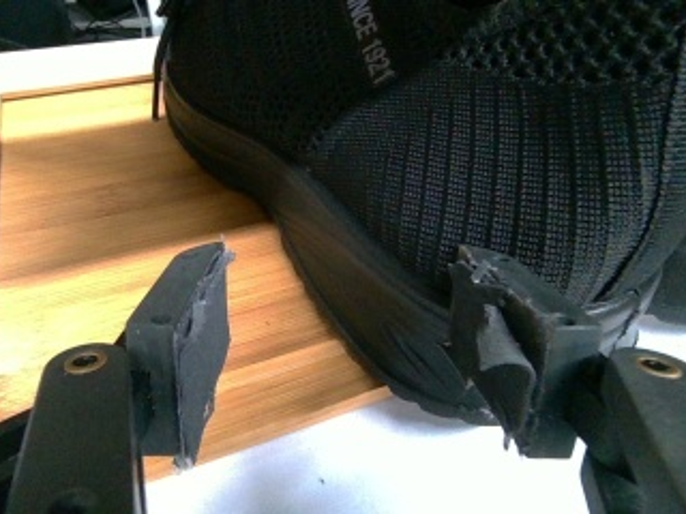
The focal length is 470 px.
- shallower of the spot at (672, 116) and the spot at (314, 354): the spot at (672, 116)
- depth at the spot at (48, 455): 4.9 cm
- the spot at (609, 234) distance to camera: 10.3 cm
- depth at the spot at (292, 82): 15.0 cm
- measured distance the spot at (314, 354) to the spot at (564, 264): 7.6 cm
